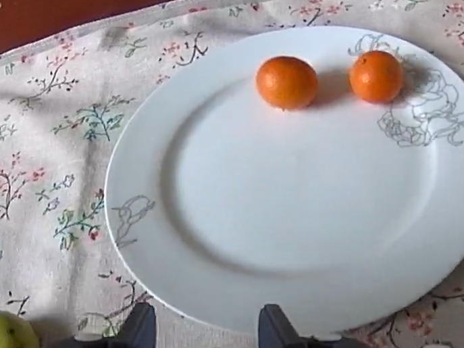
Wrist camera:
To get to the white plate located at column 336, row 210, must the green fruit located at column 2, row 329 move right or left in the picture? Right.
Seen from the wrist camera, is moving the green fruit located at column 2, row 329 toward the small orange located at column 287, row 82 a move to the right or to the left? Right.
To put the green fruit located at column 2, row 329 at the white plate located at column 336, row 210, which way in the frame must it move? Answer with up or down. Up.
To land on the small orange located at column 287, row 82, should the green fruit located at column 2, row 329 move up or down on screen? Up.
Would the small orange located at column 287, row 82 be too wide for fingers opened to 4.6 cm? No.
